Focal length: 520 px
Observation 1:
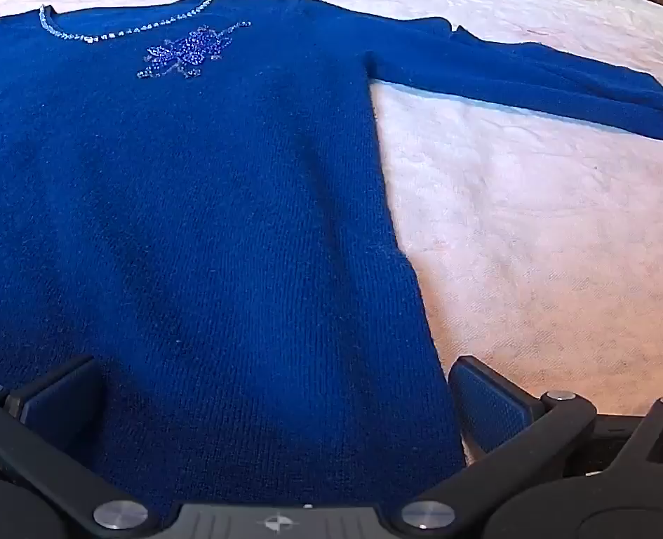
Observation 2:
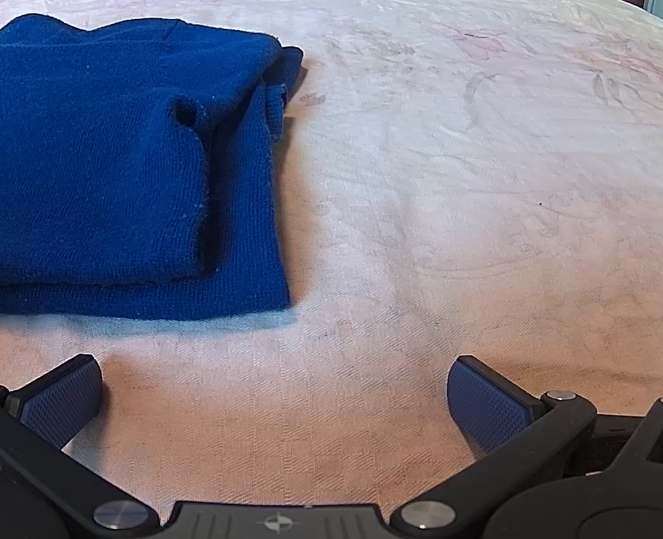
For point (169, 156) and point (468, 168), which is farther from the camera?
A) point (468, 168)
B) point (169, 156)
A)
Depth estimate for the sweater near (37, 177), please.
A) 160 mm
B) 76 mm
A)
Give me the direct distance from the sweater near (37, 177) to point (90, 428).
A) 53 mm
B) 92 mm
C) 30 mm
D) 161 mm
B)
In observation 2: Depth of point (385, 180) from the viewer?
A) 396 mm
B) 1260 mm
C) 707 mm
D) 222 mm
D)
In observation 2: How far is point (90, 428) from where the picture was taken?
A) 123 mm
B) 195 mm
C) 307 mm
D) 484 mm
A)
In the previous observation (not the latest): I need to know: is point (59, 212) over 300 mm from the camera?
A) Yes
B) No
B)
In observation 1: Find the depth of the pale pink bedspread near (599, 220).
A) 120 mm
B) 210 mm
B)
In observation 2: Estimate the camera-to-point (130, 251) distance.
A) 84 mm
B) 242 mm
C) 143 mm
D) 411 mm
C)
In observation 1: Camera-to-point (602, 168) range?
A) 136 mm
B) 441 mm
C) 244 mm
C)
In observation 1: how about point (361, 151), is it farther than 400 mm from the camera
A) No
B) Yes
A)
